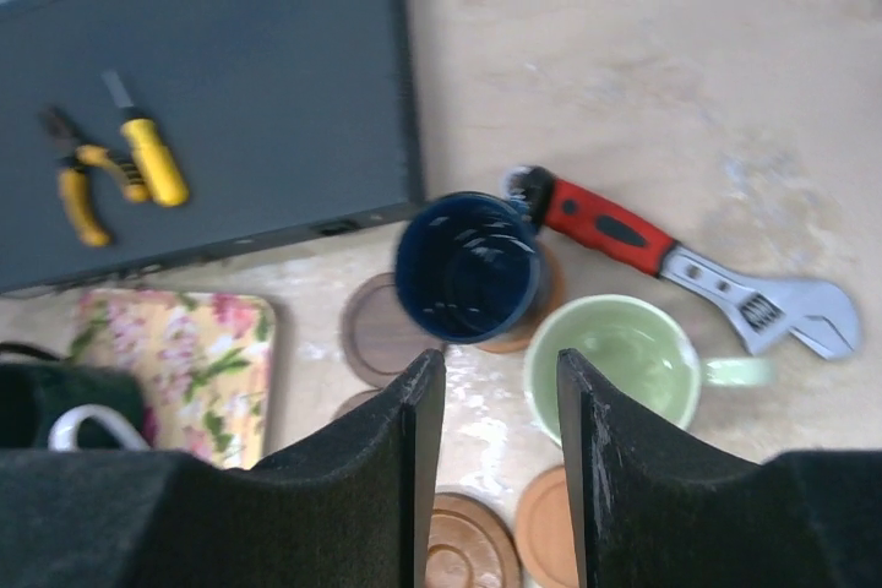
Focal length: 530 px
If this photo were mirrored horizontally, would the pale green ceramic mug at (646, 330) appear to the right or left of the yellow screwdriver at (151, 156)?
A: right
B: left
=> B: left
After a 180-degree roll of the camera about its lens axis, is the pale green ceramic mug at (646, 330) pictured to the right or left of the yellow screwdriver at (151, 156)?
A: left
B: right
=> A: left
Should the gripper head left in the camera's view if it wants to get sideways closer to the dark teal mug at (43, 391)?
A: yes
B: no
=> A: yes
